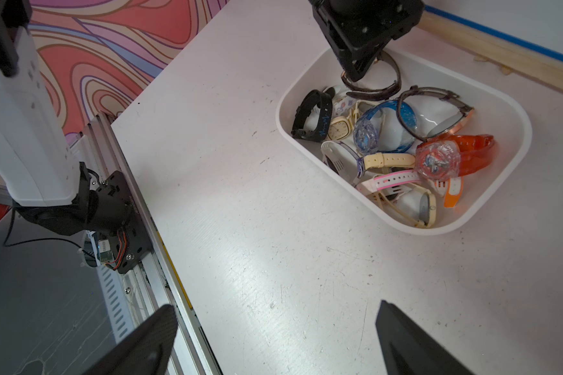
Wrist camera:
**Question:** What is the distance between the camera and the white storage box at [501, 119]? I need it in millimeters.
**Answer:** 219mm

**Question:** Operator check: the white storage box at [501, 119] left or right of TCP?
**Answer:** right

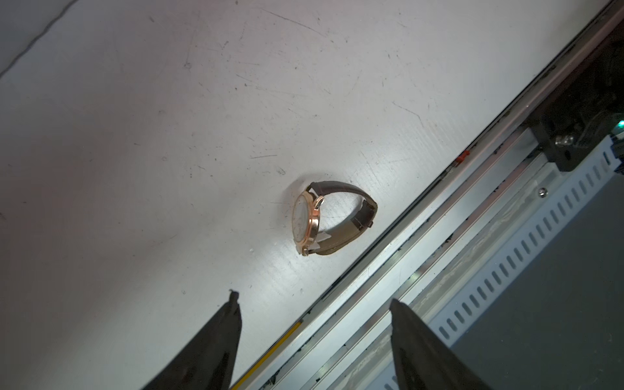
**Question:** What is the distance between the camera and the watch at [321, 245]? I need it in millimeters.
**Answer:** 177mm

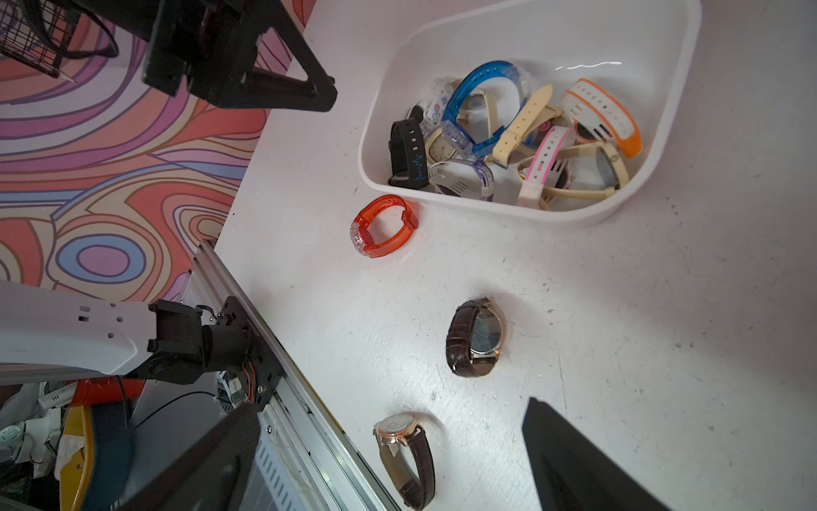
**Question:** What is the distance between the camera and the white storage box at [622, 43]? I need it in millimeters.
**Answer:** 225mm

